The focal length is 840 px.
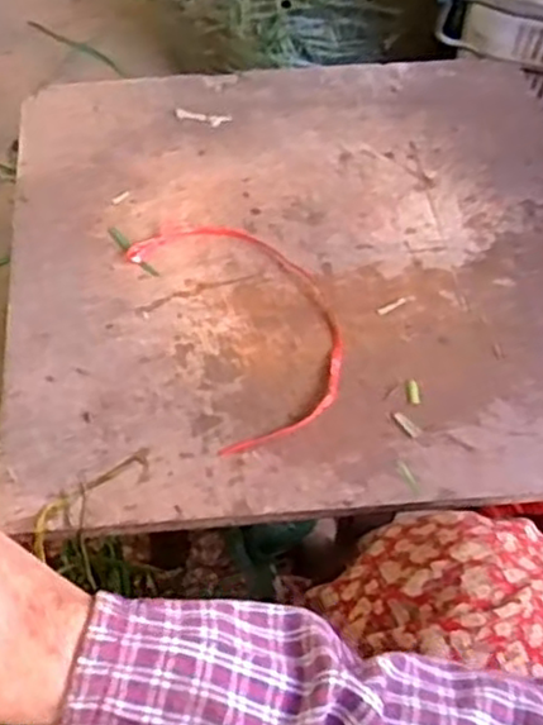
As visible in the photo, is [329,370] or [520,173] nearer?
[329,370]

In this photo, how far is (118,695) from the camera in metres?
0.268

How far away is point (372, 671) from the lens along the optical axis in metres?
0.303

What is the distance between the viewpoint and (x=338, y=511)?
1.639 feet

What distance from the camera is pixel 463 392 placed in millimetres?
552

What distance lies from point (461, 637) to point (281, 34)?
90.9 cm

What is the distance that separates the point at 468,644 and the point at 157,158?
43.1cm

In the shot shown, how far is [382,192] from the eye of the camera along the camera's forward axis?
25.67 inches

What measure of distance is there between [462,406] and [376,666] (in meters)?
0.265

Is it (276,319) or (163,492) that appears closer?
(163,492)

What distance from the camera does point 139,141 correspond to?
677 millimetres

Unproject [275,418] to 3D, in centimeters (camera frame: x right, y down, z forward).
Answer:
(0.2, 3.5, 53.0)

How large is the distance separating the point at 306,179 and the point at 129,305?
182 mm

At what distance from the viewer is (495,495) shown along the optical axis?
0.512m

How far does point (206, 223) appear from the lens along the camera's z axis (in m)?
0.625

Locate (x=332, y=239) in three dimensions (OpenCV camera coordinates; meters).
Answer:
(0.043, -0.090, 0.622)

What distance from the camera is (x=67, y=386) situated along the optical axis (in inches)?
21.05

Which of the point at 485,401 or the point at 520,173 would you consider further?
the point at 520,173

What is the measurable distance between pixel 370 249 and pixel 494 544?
0.819 ft

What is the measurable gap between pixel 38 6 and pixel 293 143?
954mm

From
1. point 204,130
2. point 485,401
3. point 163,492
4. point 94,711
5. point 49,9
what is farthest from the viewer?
point 49,9

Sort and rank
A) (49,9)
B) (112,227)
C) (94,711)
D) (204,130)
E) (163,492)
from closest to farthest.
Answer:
1. (94,711)
2. (163,492)
3. (112,227)
4. (204,130)
5. (49,9)

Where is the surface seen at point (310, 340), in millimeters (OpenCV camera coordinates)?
(25, -14, 565)
